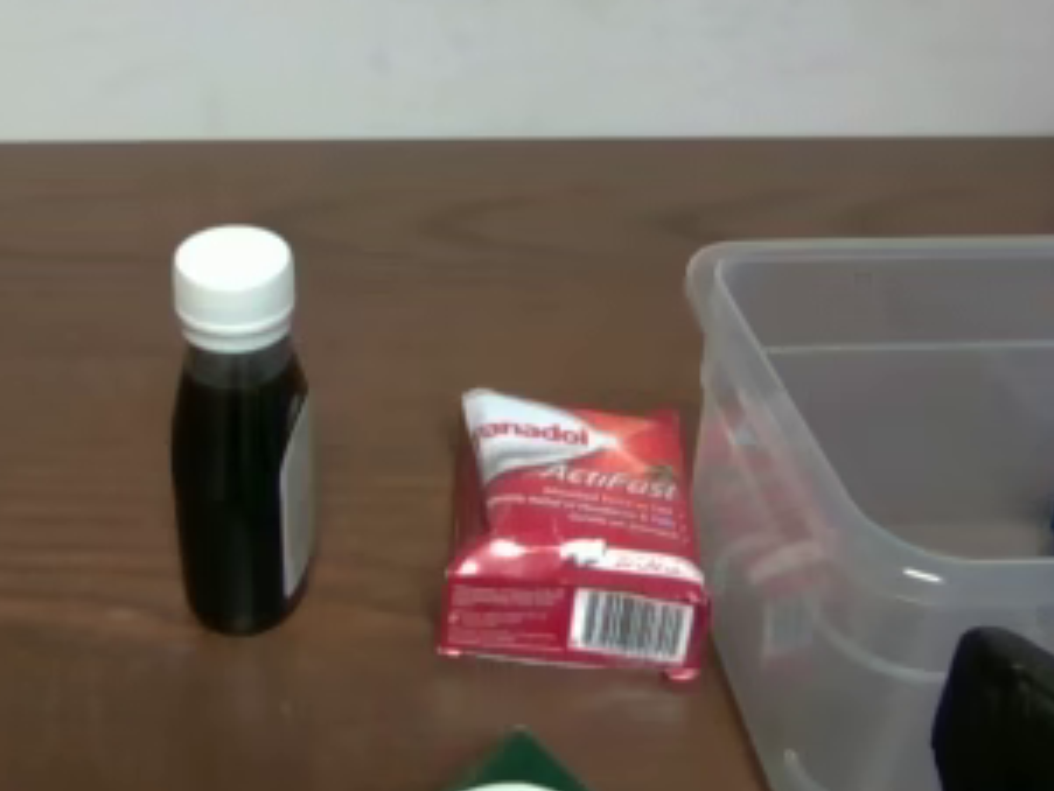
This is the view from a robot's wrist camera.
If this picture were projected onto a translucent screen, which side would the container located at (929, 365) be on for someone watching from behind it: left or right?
Left

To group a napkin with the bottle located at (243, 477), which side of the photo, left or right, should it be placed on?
Left

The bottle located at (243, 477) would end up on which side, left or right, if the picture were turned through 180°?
Right

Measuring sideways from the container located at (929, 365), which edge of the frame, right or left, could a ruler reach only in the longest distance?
Left

